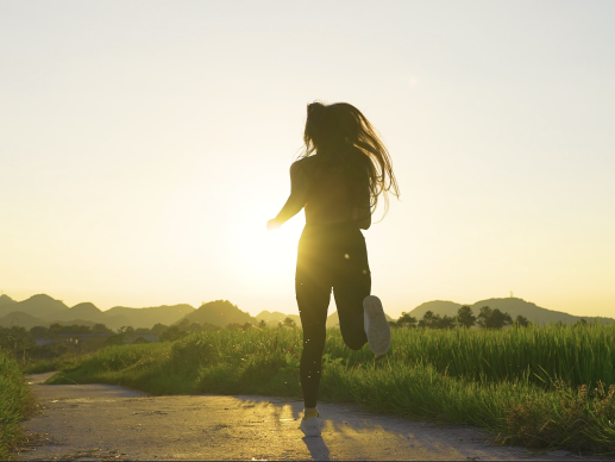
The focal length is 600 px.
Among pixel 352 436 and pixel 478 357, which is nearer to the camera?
pixel 352 436

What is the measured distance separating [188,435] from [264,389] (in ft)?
11.1

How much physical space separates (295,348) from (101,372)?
427 inches

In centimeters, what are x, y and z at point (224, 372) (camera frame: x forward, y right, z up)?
(922, -127, -217)

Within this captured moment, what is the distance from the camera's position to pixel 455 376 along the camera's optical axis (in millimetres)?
6526

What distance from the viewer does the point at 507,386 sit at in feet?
16.1

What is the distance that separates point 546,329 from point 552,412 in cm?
461

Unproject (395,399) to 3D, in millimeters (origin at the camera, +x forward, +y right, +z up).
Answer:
(5197, 774, -1476)

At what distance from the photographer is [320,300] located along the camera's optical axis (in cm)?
415

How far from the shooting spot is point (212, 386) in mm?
9177

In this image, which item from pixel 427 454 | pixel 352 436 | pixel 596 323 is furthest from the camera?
pixel 596 323

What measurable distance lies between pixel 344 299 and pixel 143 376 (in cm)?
1006

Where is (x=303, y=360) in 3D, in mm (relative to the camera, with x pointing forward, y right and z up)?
(4224, -23, -914)

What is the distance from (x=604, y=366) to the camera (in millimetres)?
5224

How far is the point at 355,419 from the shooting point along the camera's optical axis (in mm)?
4886

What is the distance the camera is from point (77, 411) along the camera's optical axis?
6135 millimetres

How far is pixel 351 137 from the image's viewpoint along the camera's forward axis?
430cm

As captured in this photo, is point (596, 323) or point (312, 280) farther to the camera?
point (596, 323)

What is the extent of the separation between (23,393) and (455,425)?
14.1 feet

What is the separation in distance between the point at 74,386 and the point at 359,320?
1074cm

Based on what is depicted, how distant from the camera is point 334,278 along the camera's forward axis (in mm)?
4105

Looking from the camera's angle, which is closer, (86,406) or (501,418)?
(501,418)

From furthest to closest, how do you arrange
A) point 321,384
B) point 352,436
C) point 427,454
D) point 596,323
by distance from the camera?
1. point 596,323
2. point 321,384
3. point 352,436
4. point 427,454
